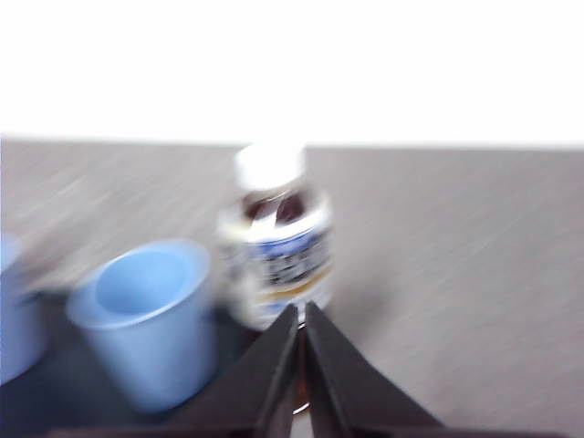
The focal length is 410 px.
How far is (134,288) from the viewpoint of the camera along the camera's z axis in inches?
12.85

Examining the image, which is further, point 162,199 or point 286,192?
point 162,199

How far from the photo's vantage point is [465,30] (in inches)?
23.44

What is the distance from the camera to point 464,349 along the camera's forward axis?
356mm

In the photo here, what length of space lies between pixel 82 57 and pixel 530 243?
2.491 ft

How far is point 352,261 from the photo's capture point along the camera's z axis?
460 mm

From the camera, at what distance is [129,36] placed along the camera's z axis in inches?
27.14

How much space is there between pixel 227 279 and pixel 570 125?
23.09 inches

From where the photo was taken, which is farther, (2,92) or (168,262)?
(2,92)

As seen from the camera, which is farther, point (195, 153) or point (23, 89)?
point (23, 89)

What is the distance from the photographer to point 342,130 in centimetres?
72.6

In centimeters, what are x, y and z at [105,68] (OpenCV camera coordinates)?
(-34.3, -26.4, 73.2)

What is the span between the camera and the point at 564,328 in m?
0.37

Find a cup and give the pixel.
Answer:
(147, 315)

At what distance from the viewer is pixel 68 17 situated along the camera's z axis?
27.10 inches

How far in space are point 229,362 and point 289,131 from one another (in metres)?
0.48

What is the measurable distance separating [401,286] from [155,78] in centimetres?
56.6

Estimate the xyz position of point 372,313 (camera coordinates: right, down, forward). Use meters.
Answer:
(0.071, 0.092, 0.396)

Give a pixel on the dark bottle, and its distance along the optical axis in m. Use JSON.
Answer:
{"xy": [276, 239], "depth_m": 0.230}
